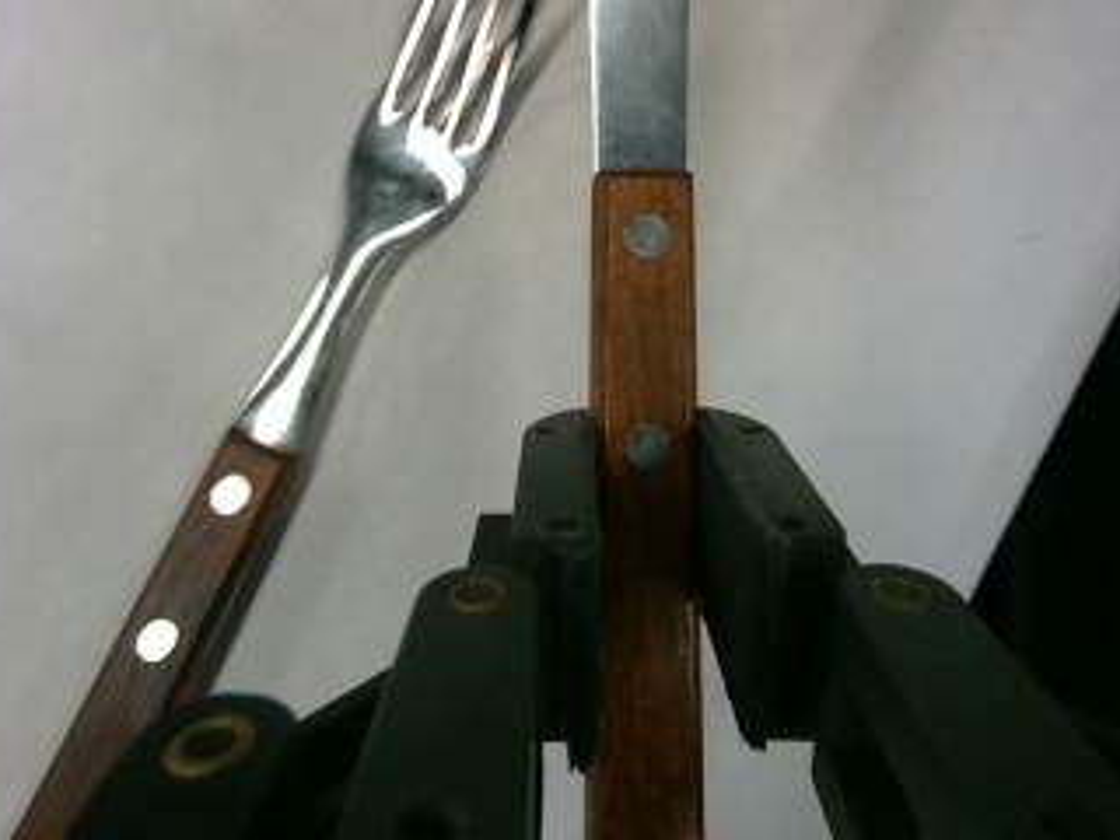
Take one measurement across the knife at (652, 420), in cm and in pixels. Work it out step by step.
Physical size ~ 1.2 cm
Edge pixels: (593, 420), (694, 420)
Apparent size = 694 - 593 = 101 px
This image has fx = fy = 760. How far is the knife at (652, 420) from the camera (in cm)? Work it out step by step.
Depth = focal length * physical size / apparent size = 760 * 1.2 / 101 = 9.0 cm
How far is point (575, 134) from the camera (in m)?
0.149
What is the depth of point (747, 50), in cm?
15.3
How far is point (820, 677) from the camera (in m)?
0.070
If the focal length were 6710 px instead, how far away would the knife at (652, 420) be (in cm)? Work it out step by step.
Depth = focal length * physical size / apparent size = 6710 * 1.2 / 101 = 79.7 cm
